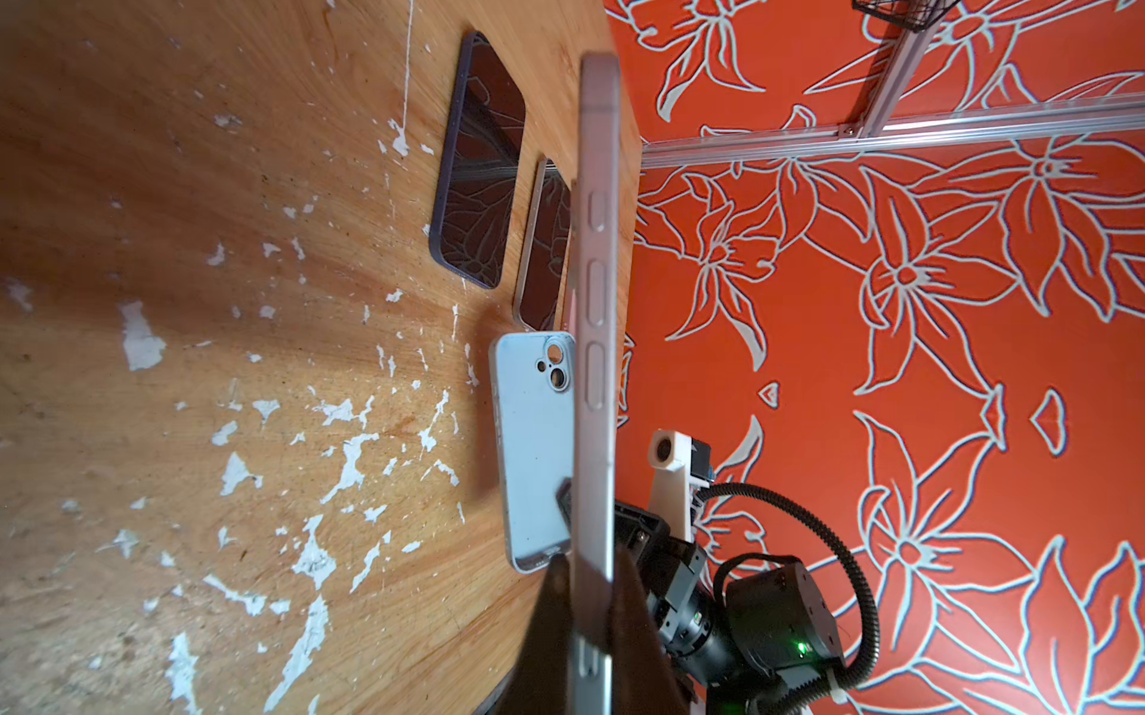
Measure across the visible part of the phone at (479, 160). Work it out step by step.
Real size: about 14.8 cm
Endpoints: (461, 274), (497, 56)
Size in the image = sqrt((497 - 461)^2 + (274 - 56)^2) = 221 px
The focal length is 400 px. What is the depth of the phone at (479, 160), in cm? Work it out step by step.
Depth = focal length * real size / size in the image = 400 * 14.8 / 221 = 26.8 cm
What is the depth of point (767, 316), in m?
0.725
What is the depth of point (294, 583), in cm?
17.2
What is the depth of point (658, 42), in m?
0.598
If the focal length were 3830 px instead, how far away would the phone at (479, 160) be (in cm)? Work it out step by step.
Depth = focal length * real size / size in the image = 3830 * 14.8 / 221 = 256.5 cm
